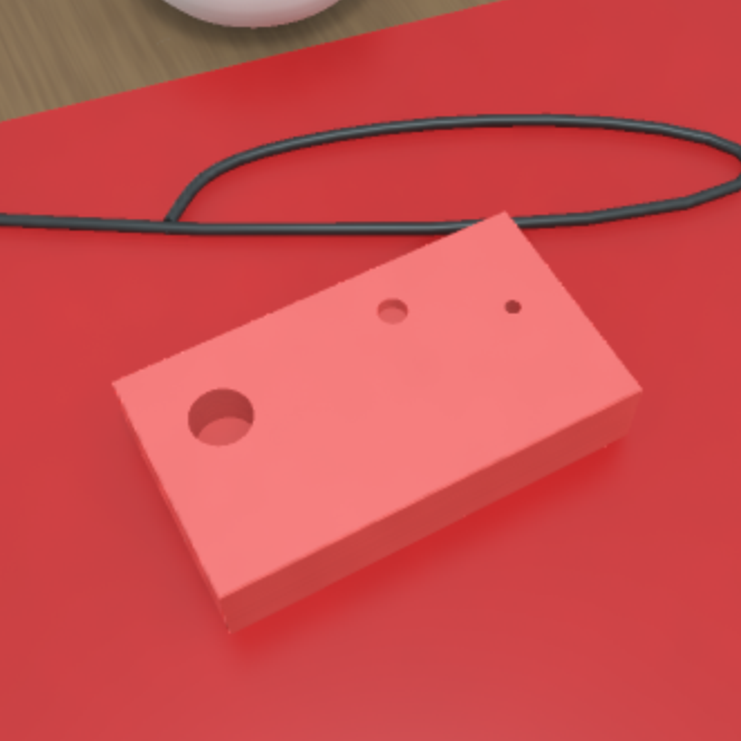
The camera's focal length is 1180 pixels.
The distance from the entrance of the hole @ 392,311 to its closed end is 4mm.
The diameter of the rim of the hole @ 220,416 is 16mm.
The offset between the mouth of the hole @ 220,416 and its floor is 14mm.
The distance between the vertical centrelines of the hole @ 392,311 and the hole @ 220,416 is 51mm.
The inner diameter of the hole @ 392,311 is 8mm.
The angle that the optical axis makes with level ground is 58°.
